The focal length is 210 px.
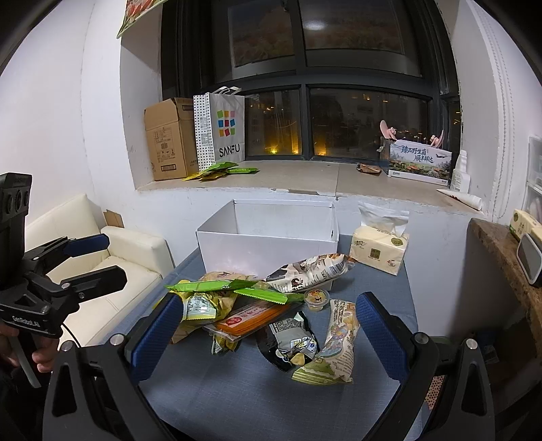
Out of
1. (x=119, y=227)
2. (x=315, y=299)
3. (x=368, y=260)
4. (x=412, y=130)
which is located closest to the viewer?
(x=315, y=299)

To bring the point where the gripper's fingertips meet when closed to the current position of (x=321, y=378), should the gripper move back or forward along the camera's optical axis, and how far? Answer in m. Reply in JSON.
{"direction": "forward", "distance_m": 0.077}

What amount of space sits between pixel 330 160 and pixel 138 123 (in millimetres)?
1002

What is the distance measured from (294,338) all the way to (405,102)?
1.144m

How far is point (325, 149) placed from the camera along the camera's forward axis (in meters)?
1.015

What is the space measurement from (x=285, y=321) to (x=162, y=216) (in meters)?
0.798

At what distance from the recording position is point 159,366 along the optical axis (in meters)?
0.264

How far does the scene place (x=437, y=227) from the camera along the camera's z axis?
47.1 cm

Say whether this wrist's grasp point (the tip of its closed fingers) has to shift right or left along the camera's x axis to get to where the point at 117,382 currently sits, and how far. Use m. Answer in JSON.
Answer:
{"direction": "left", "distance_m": 0.049}

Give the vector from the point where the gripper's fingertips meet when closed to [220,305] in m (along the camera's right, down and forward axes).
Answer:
(-0.075, 0.076, 0.184)

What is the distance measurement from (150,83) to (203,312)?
45.26 inches

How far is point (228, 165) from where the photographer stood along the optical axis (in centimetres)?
84.2

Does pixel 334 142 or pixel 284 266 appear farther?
pixel 334 142

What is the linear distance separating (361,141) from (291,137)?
380 millimetres

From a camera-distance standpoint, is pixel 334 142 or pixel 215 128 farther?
pixel 334 142

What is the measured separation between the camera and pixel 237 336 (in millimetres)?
264

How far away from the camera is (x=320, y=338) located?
0.309 metres

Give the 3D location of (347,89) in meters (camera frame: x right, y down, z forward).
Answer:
(0.408, -0.733, 0.807)

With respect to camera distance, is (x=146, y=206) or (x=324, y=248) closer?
(x=324, y=248)

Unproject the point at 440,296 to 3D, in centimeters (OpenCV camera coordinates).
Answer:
(65.2, 23.4, 55.4)

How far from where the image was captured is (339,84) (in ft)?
2.579

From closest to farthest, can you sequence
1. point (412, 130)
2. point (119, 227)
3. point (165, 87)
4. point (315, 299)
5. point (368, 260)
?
point (315, 299) < point (368, 260) < point (412, 130) < point (165, 87) < point (119, 227)

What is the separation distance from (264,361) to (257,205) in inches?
15.95

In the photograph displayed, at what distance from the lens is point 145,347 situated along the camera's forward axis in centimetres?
6.6

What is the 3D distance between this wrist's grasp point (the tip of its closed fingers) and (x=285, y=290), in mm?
245

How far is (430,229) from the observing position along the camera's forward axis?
485 millimetres

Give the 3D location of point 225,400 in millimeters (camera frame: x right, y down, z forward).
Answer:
(-59, 235, 222)
